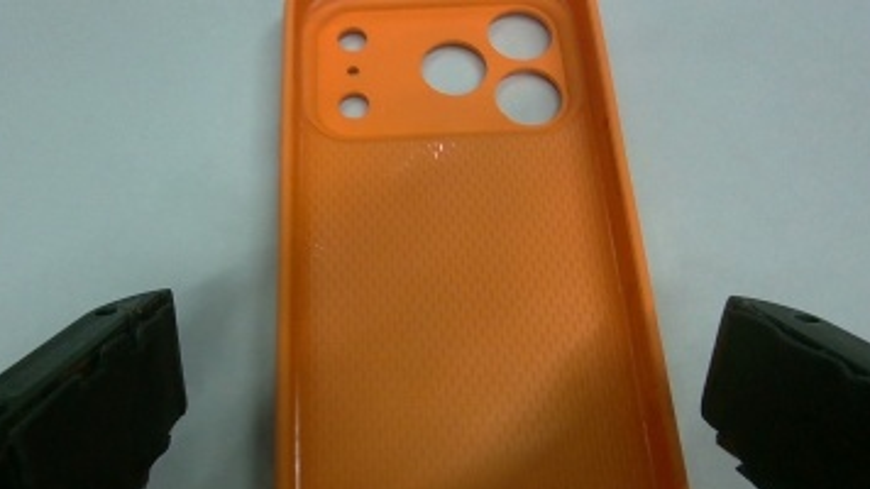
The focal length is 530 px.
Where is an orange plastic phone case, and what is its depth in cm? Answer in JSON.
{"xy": [482, 470], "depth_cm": 10.6}
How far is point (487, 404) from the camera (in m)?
0.11
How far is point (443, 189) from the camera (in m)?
0.12
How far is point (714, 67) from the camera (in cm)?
13.5
